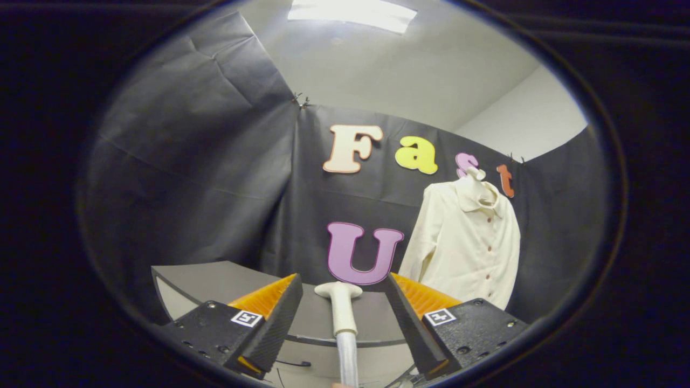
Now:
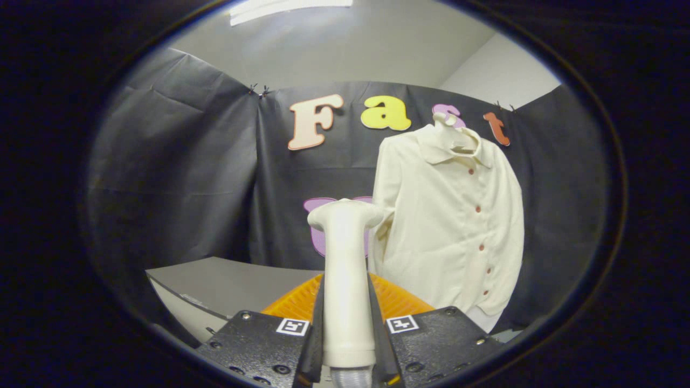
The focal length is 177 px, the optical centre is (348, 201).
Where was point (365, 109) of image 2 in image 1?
[400, 147]
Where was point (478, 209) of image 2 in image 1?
[490, 249]
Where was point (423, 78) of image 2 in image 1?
[443, 121]
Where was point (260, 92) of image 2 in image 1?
[301, 103]
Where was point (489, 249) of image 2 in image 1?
[492, 279]
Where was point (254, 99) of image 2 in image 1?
[295, 109]
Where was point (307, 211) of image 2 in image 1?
[330, 233]
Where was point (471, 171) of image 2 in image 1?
[489, 220]
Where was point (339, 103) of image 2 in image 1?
[379, 136]
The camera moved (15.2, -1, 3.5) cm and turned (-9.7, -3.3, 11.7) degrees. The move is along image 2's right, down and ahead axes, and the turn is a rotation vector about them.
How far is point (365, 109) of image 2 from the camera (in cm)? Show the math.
In image 1: (400, 147)
Lens distortion: too large to triangulate
Depth: about 76.6 cm
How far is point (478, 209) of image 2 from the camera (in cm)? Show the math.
In image 1: (490, 249)
Lens distortion: too large to triangulate
Depth: about 32.8 cm
